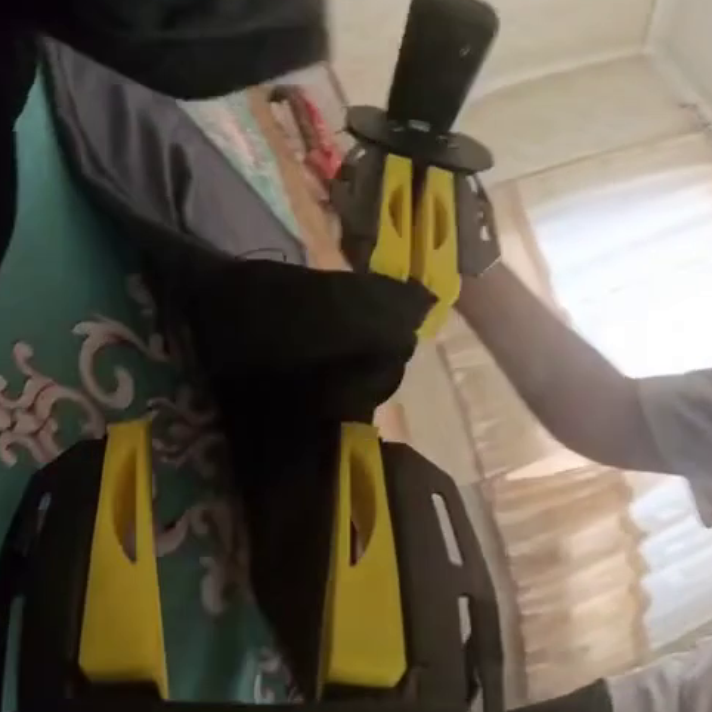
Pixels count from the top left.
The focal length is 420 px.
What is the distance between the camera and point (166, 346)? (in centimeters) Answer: It's about 26.1 cm away.
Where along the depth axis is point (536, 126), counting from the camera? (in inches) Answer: 100.0 in, roughly.
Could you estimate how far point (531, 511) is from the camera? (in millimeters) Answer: It's about 2232 mm away.
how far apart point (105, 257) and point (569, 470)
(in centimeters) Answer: Around 257.9 cm, point to point.
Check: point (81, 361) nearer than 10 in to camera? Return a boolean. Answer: true
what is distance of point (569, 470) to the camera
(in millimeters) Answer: Close to 2264 mm.
